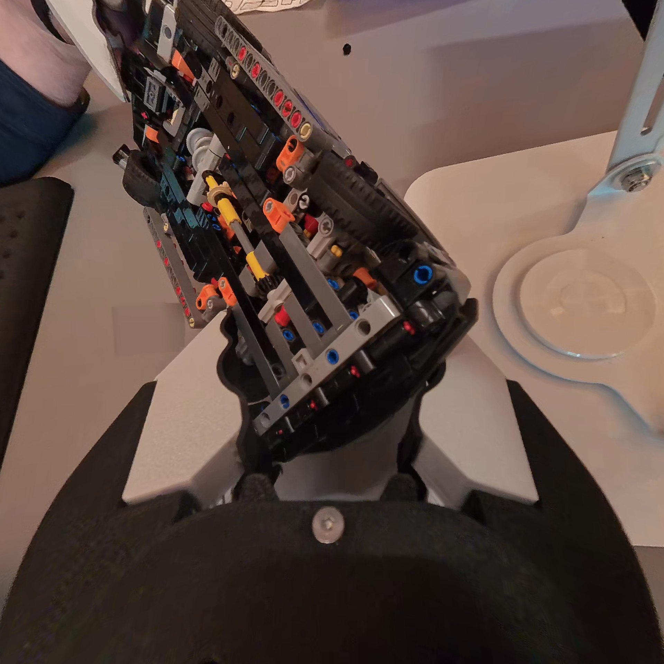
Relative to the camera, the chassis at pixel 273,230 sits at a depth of 5 in.
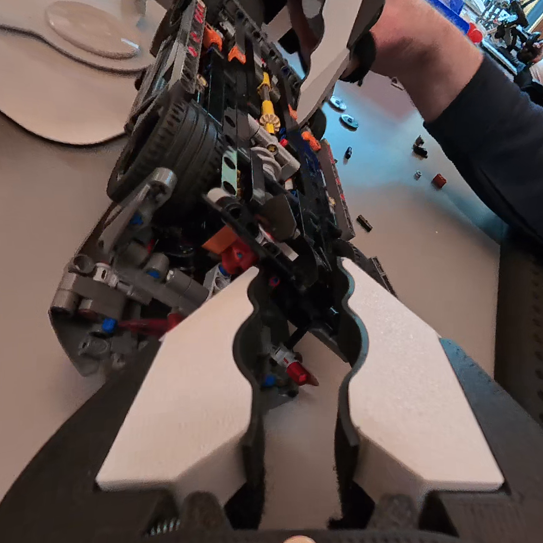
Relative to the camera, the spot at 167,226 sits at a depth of 5 in.
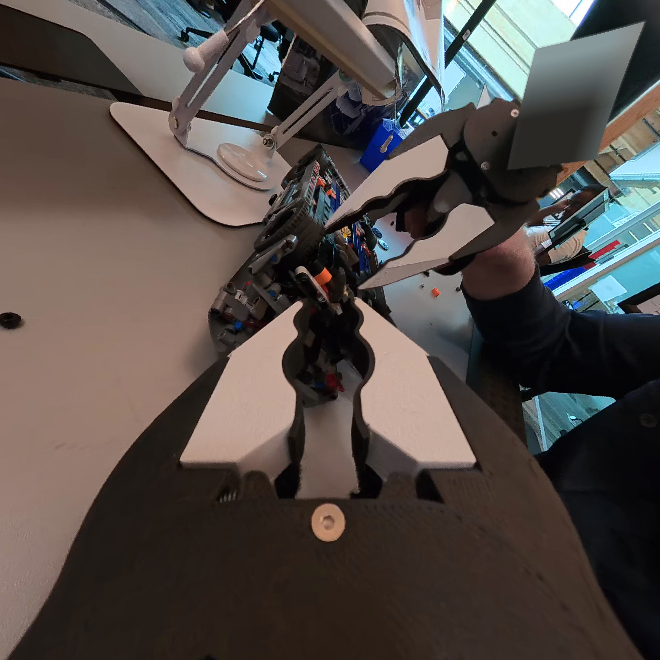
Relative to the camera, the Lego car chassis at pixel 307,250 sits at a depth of 6 in.
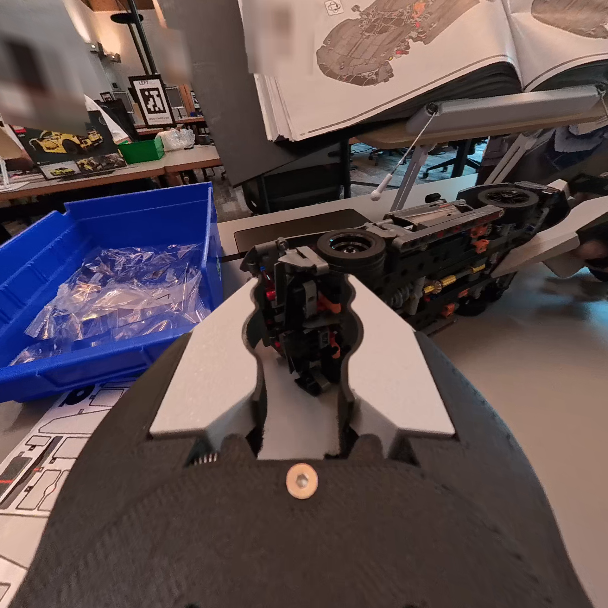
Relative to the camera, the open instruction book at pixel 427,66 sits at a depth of 9 in.
